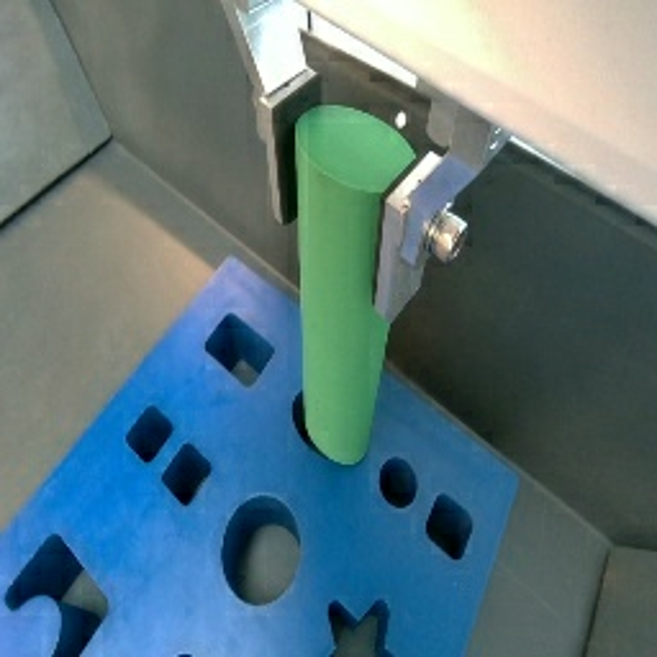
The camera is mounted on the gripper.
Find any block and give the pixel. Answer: column 142, row 527
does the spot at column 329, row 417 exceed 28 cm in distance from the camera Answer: No.
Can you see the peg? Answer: Yes.
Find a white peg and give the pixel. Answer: The camera can't see the white peg from here.
